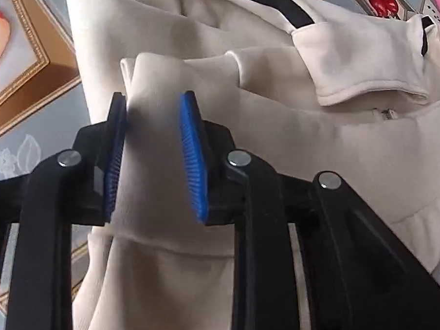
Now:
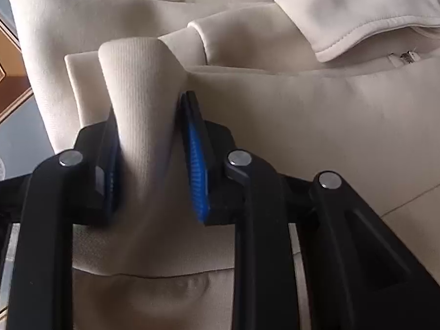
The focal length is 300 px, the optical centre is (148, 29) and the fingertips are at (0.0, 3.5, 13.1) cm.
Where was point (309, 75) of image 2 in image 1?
[310, 114]
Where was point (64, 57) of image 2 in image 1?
[120, 60]
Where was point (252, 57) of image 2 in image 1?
[269, 88]
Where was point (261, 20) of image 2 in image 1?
[282, 60]
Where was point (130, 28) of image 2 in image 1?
[177, 44]
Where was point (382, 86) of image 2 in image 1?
[363, 134]
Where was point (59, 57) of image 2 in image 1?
[115, 59]
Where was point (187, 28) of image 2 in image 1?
[225, 56]
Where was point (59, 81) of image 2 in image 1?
[112, 81]
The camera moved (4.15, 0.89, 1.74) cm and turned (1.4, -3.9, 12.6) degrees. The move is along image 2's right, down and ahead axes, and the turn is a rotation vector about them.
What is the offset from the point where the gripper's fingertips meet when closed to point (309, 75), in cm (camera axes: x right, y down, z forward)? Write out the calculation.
In image 1: (310, 114)
Lens distortion: too large to triangulate
Depth ≈ 14.4 cm
Right of the camera ≈ 8.7 cm
Down from the camera ≈ 2.4 cm
From the fingertips = (right, down, depth) - fingertips = (8.7, 2.4, 14.4) - (0.0, 3.5, 13.1) = (8.7, -1.1, 1.3) cm
Between the fingers? no
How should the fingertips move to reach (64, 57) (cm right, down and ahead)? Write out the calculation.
In image 1: (120, 60)
Lens distortion: small
Corrected for the turn = (120, 60) rotated by (-1.4, 3.9, -12.6) degrees = (149, 70)
Parallax in x = 149 - 64 = 85 px
Pixels from centre = 149 - 148 = 1 px
Depth = (focal length × move right - pixels from centre × move ahead) / parallax = (300 × 4.15 - 1 × 1.74) / 85 = (1245 - 1.74) / 85 = 1243.26 / 85 = 14.6 cm
Right of the camera = (x - centre x) × depth / focal length = (64 - 148) × 14.6 / 300 = -4.1 cm
Down from the camera = (y - centre y) × depth / focal length = (57 - 29) × 14.6 / 300 = 1.4 cm
From the fingertips = (right, down, depth) - fingertips = (-4.1, 1.4, 14.6) - (0.0, 3.5, 13.1) = (-4.1, -2.1, 1.5) cm
Between the fingers? no
